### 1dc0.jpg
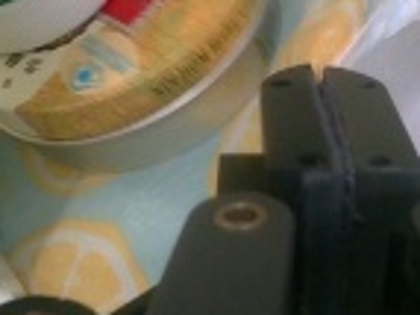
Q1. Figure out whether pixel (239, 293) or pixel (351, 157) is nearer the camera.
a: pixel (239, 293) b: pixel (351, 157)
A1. a

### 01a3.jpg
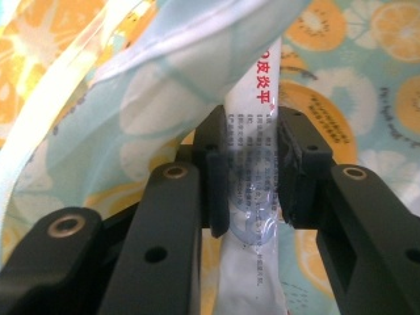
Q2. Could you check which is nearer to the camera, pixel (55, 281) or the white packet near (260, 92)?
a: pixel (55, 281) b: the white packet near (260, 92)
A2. a

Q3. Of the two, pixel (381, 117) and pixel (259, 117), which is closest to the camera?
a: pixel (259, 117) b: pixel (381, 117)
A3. a

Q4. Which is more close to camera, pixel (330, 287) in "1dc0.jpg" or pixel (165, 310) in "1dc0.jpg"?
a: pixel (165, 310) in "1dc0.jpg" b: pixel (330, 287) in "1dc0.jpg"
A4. a

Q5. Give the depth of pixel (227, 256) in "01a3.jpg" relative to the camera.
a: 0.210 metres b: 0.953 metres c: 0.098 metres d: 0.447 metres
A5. c

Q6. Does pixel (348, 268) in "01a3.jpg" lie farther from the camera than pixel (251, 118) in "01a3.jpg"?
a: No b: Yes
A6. a

